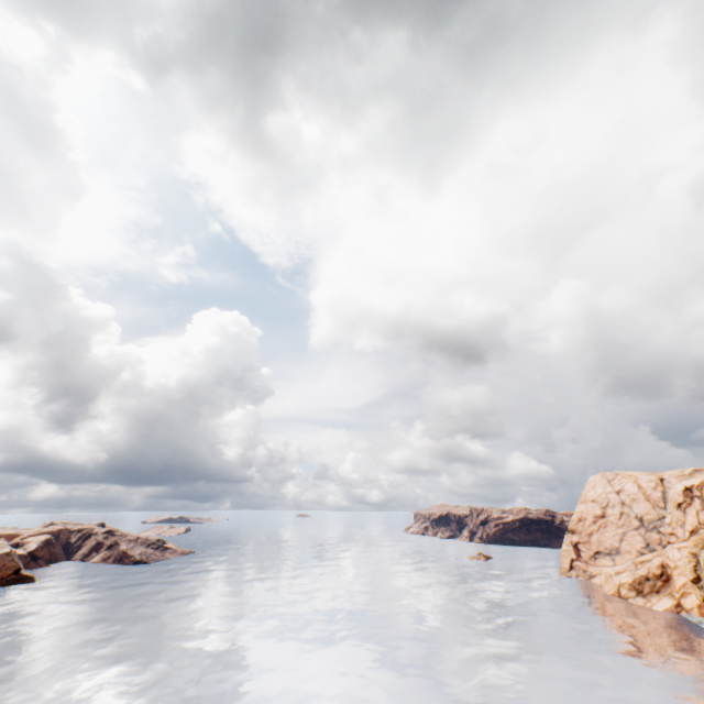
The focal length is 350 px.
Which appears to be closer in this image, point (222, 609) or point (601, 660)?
point (601, 660)

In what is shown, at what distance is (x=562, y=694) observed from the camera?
39031 millimetres

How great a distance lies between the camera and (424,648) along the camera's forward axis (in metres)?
50.6

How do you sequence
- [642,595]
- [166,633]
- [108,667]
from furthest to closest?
[642,595] > [166,633] > [108,667]

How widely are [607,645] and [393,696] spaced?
1436 inches

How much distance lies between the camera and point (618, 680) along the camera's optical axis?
42.1m

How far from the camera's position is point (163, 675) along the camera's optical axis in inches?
1674

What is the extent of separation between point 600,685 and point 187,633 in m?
57.0

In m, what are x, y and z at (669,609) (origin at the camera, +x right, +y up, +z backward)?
(60.91, -49.51, -67.56)

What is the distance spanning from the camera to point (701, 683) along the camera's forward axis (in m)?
41.5

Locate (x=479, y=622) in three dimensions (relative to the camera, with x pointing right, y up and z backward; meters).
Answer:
(22.12, -47.01, -61.28)

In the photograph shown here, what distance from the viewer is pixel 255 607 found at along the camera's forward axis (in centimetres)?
6825

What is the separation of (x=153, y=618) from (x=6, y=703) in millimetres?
26917

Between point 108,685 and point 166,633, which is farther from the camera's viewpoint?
point 166,633

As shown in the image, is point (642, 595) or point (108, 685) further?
point (642, 595)

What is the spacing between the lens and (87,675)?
139ft

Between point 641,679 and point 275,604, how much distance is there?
58.5 m

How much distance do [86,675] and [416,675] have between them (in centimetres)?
3976

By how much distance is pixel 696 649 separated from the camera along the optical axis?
50719 millimetres

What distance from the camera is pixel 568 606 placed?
230 feet

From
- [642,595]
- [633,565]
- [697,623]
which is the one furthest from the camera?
[633,565]

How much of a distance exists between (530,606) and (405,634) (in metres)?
31.0

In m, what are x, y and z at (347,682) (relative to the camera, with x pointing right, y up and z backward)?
(-0.58, -38.68, -41.19)
